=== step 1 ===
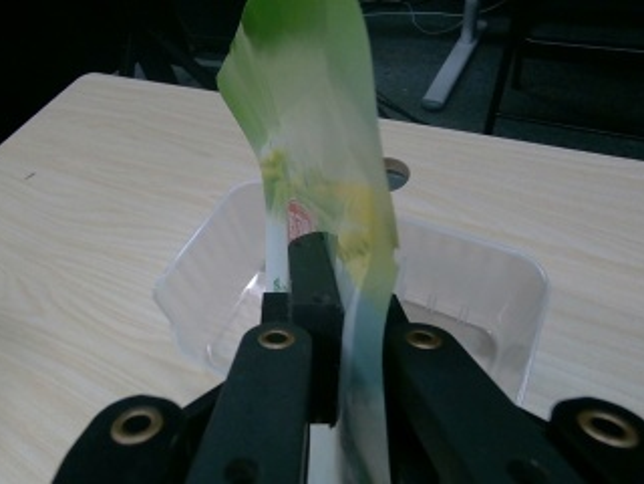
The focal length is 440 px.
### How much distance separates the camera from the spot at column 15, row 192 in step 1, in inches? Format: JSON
{"value_in": 20.9}

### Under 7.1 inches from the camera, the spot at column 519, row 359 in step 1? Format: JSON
{"value": false}

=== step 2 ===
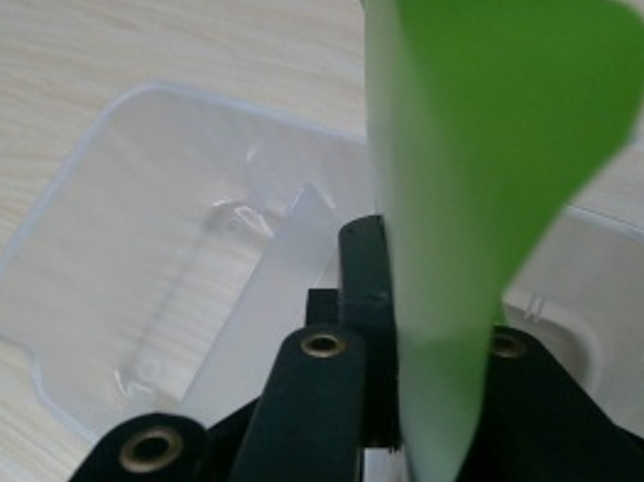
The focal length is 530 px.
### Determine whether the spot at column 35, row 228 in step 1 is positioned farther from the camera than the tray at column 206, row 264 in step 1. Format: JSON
{"value": true}

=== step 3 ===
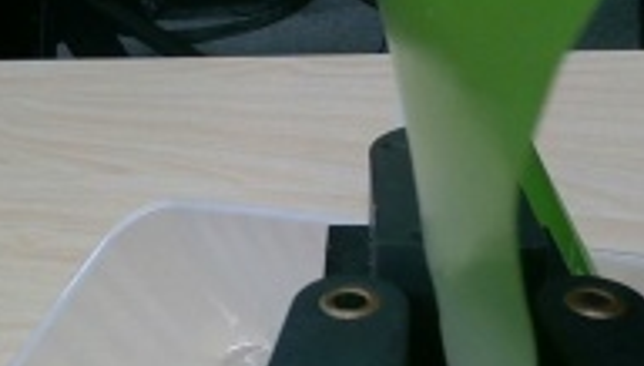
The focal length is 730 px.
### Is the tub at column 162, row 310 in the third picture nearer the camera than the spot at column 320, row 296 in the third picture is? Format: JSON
{"value": false}

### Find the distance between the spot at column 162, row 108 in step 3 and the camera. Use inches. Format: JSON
{"value_in": 20.5}

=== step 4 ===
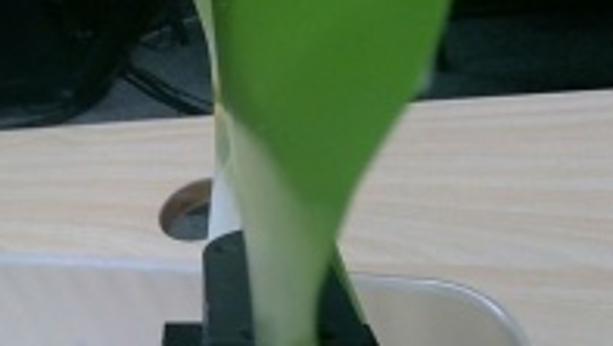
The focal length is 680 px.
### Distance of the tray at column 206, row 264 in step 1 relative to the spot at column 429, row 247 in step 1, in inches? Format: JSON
{"value_in": 6.7}

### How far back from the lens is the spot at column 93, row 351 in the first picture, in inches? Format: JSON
{"value_in": 15.0}

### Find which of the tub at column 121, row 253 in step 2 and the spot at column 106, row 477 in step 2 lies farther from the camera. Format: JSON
{"value": "tub at column 121, row 253 in step 2"}

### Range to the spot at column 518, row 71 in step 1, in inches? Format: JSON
{"value_in": 57.4}

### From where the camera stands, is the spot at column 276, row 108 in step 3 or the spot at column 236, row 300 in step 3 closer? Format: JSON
{"value": "spot at column 236, row 300 in step 3"}

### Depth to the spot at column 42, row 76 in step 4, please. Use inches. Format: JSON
{"value_in": 65.5}

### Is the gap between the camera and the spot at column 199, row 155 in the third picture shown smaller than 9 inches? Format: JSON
{"value": false}

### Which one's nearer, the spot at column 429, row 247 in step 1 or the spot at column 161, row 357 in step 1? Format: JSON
{"value": "spot at column 429, row 247 in step 1"}

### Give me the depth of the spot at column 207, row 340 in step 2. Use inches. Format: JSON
{"value_in": 11.1}

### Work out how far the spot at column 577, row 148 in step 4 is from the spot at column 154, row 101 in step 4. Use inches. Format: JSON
{"value_in": 58.1}

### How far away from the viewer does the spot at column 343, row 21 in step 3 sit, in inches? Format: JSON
{"value_in": 68.7}

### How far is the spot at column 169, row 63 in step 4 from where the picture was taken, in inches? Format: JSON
{"value_in": 71.7}

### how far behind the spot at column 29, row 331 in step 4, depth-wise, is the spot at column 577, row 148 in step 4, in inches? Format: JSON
{"value_in": 4.1}

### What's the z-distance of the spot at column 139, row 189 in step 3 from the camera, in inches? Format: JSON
{"value_in": 18.3}

